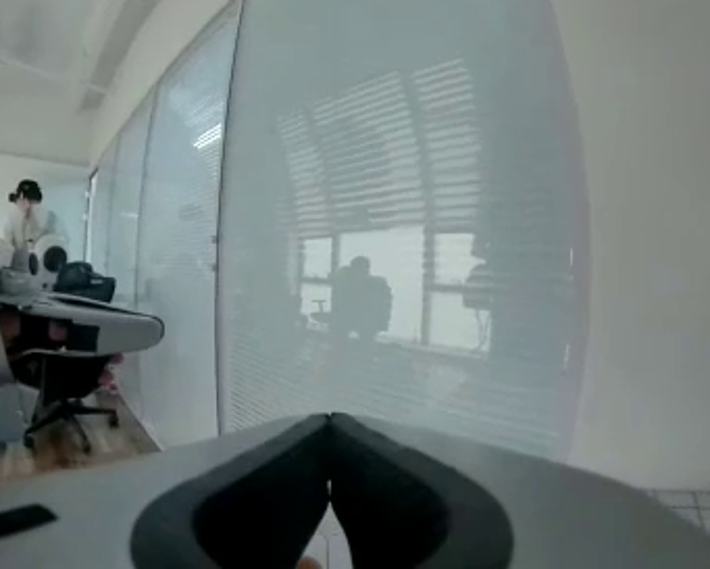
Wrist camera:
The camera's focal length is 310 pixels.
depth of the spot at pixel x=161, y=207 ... 143.9 centimetres
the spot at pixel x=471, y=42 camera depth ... 51.4 centimetres
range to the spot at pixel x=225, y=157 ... 103.7 centimetres
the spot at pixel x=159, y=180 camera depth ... 147.1 centimetres
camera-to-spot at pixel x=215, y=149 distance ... 108.8 centimetres
